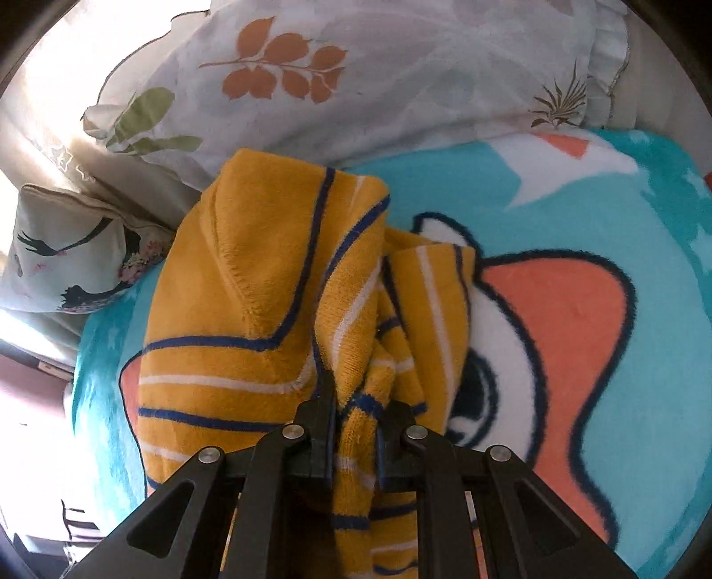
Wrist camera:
Operator: Guess how far point (197, 431) is from the lens. Measure in m.
Robot: around 0.110 m
Operator: What distance is point (578, 235) from the camera at (m)?
Robot: around 0.134 m
Operator: At what distance from the camera does point (352, 356) appear (m)?
Robot: around 0.097 m
Operator: Checking: how far is point (214, 167) from my camera right now (m)?
Robot: around 0.207 m
Operator: What depth would a depth sensor at the camera report for point (315, 272) (m)?
Robot: around 0.131 m
Operator: Estimate how far point (197, 431) lies from point (189, 383) in the physical scene. Measure in m.
Robot: around 0.025 m
Operator: Give the depth of point (305, 157) relative to the camera. Measure in m.
Robot: around 0.206 m
Operator: What's the camera depth reading for point (189, 383) (m)?
Robot: around 0.118 m
